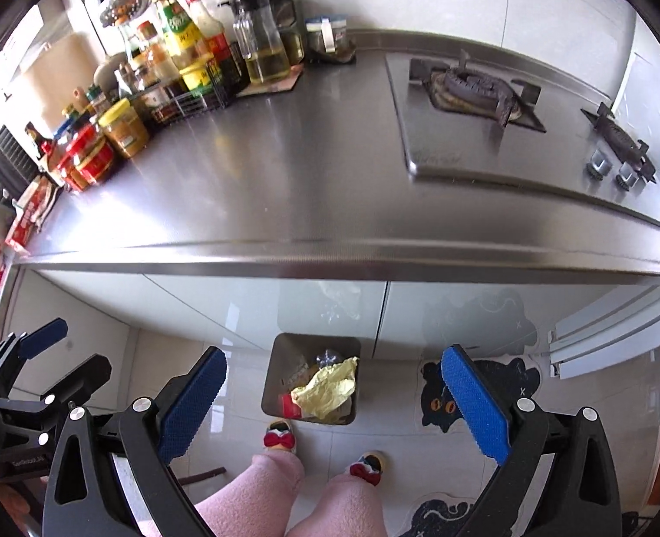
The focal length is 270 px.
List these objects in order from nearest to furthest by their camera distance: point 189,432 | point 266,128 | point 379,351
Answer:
point 189,432, point 266,128, point 379,351

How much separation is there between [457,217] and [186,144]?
1.305 ft

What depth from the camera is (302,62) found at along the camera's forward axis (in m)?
0.457

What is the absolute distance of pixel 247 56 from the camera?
32.5cm

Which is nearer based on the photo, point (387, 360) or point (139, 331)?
point (387, 360)

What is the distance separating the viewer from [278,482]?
1.645 feet

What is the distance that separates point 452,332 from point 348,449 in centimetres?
61.5

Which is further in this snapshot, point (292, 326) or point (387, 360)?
point (387, 360)

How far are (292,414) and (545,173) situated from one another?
23.89 inches

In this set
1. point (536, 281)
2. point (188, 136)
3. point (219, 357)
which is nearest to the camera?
point (219, 357)

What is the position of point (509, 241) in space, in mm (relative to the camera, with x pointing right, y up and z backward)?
(163, 25, -203)

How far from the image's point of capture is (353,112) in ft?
1.043

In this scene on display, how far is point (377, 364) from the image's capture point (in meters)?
0.925

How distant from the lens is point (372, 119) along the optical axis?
30.6 centimetres

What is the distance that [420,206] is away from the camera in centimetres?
23.1

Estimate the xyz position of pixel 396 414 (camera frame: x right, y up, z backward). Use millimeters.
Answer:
(238, -521, -832)

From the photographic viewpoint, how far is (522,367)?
814 millimetres

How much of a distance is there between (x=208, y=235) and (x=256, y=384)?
2.835ft

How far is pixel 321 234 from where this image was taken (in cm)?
22.9

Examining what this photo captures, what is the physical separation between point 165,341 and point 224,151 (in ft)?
3.619

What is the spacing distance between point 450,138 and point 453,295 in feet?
0.653

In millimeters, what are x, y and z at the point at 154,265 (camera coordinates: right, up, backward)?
(-195, 4, -251)

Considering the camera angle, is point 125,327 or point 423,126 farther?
point 125,327
